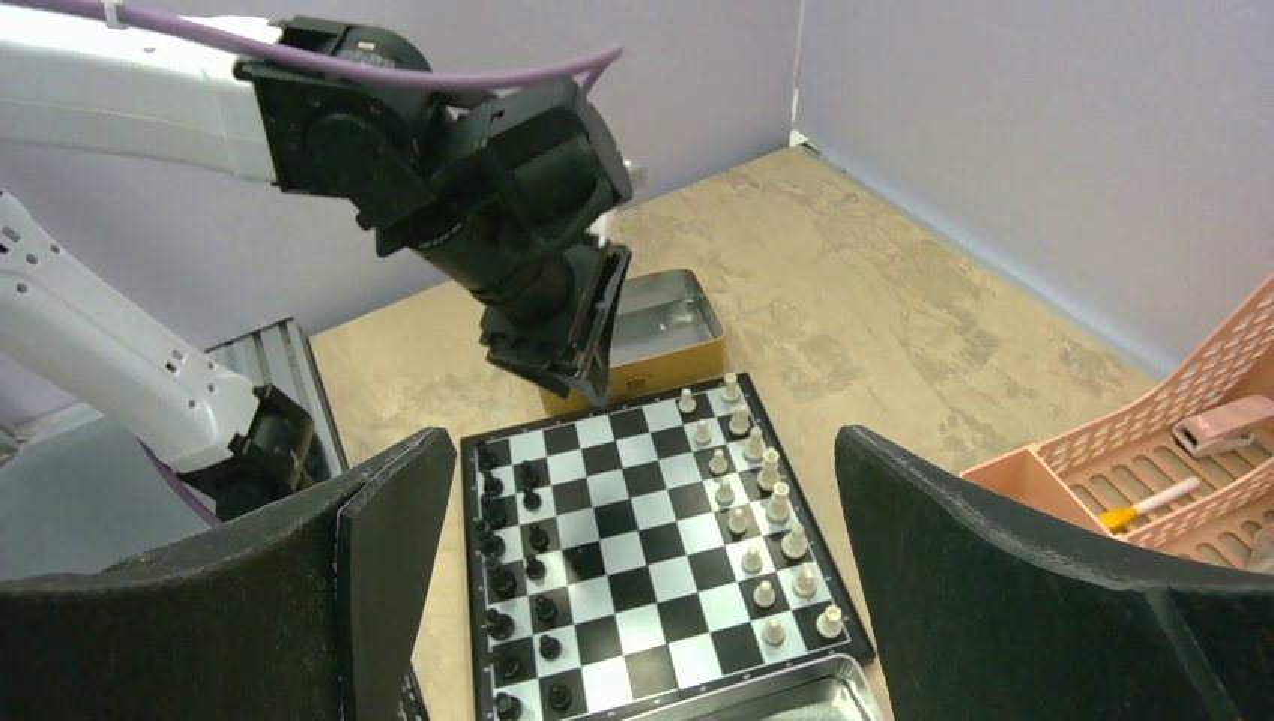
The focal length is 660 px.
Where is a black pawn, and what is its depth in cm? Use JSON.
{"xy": [559, 694], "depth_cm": 45.4}
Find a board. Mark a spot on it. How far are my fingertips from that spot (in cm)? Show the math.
Where the fingertips would meet: at (641, 438), depth ≈ 15.0 cm
Board: at (648, 585), depth ≈ 50.4 cm
Ahead = object depth − fingertip depth = 50.4 − 15.0 = 35.4 cm
Right of the fingertips ≈ 0.1 cm
Down from the fingertips ≈ 15.0 cm
Total distance = √(ahead² + right² + down²) = √(35.4² + 0.1² + 15.0²) = 38.4 cm
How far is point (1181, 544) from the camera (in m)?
0.502
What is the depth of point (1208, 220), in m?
0.546
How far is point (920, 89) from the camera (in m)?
0.747
